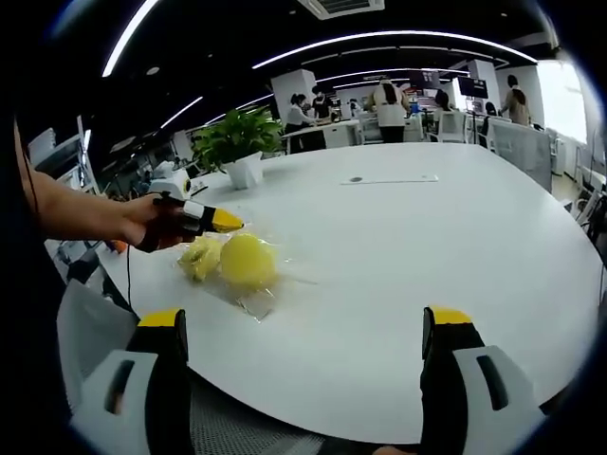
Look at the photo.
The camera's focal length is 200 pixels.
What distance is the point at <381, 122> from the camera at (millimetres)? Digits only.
2310
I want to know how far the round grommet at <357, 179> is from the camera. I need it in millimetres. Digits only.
591
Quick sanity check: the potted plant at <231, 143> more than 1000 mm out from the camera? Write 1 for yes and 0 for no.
0
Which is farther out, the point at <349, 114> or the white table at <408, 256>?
point at <349, 114>
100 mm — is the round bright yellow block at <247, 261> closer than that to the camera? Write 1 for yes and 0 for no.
0
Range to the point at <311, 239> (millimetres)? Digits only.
380
